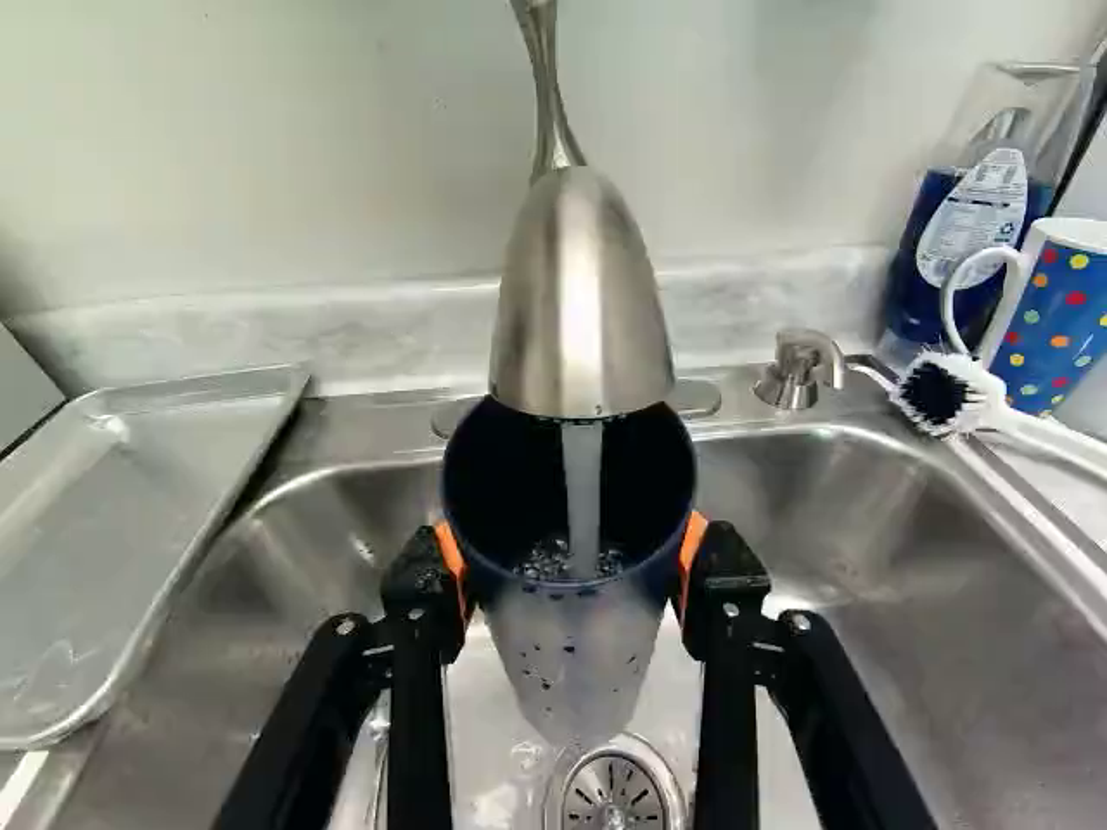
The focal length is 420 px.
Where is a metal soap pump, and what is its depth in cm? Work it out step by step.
Location: (798, 372)
Opposite edges: (787, 411), (822, 334)
Size in pixels = sqrt((822 - 787)^2 + (411 - 334)^2) = 85 px
Actual size ≈ 7.3 cm
Distance = focal length * actual size / size in pixels = 420 * 7.3 / 85 = 36.1 cm
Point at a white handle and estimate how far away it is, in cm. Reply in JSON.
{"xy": [947, 296], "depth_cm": 33.3}
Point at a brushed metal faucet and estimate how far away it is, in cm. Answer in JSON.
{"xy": [578, 320], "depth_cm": 10.4}
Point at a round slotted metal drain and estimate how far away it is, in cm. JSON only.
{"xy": [616, 794], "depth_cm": 34.4}
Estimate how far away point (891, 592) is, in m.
0.364
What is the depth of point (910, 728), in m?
0.333
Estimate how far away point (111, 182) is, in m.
0.328
